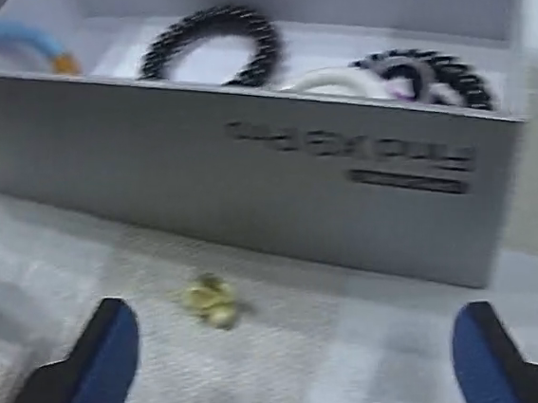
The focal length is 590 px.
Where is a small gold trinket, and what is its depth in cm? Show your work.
Position in the image: (212, 301)
Edges: (188, 283), (237, 320)
Size in the image = sqrt((237 - 188)^2 + (320 - 283)^2) = 61 px
Actual size ≈ 1.6 cm
Distance = focal length * actual size / size in the image = 590 * 1.6 / 61 = 15.5 cm
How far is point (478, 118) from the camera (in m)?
0.094
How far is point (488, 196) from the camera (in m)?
0.110
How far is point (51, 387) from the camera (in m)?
0.083
